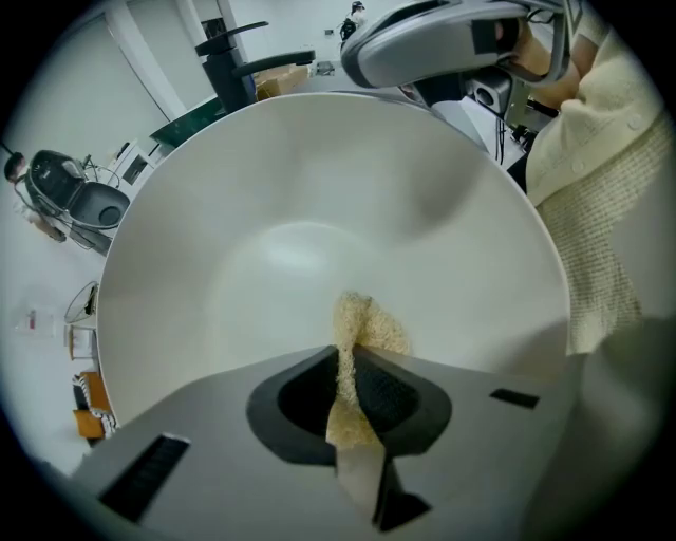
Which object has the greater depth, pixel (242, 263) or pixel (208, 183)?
pixel (242, 263)
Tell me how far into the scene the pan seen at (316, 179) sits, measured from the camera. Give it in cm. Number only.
13.1
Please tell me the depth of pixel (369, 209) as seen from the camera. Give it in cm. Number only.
13.6
